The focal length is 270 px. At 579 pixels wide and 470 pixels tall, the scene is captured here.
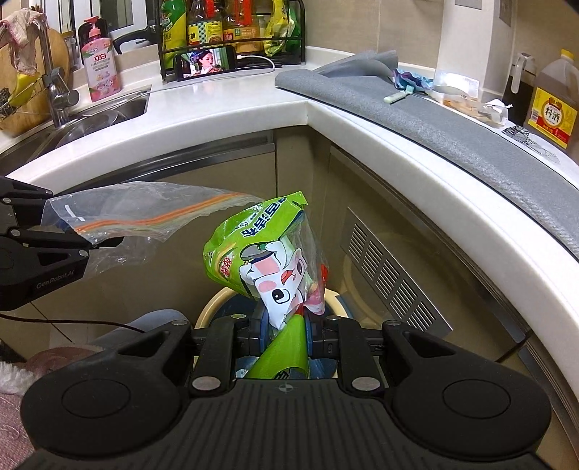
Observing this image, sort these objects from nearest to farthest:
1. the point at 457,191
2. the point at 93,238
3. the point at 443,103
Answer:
the point at 93,238 → the point at 457,191 → the point at 443,103

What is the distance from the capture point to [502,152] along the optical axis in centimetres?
25.8

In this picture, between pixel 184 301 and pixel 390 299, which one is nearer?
pixel 390 299

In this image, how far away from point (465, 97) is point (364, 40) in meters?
0.267

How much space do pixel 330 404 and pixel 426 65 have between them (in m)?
0.767

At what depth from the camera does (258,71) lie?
592 millimetres

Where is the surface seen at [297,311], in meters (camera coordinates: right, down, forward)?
(0.004, 0.032, 0.123)

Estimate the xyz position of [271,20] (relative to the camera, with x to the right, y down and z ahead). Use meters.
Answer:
(-0.047, -0.618, 0.570)

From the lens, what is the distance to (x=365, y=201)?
1.151 feet

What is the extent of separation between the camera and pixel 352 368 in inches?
2.54

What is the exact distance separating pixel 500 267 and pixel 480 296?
0.192ft

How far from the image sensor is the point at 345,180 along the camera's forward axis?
1.248 ft

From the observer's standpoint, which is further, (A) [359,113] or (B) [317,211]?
(B) [317,211]

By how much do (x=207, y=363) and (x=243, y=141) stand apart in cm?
35.9

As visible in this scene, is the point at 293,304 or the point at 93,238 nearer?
the point at 293,304

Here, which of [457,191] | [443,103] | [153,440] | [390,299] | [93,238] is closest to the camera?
[153,440]

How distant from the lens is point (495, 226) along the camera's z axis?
0.532ft

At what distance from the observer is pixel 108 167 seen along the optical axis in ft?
0.967

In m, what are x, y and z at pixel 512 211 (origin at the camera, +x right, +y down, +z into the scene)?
(0.196, -0.027, 0.176)

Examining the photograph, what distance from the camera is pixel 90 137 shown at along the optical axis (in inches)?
12.65

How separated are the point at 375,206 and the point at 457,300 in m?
0.156

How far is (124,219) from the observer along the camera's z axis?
16.3 centimetres

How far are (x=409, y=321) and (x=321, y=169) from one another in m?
0.275
